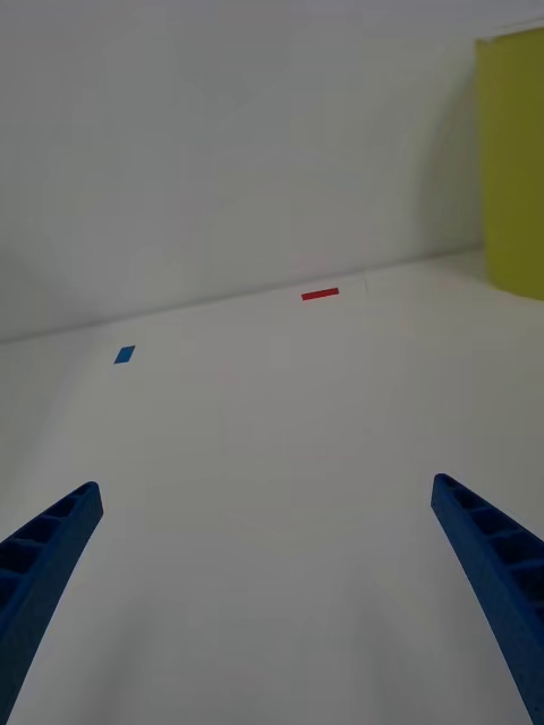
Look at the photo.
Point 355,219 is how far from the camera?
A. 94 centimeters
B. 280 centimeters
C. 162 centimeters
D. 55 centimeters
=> D. 55 centimeters
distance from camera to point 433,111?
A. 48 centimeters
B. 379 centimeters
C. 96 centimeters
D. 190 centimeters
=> A. 48 centimeters
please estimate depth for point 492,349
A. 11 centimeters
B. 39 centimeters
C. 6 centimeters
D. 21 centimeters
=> B. 39 centimeters
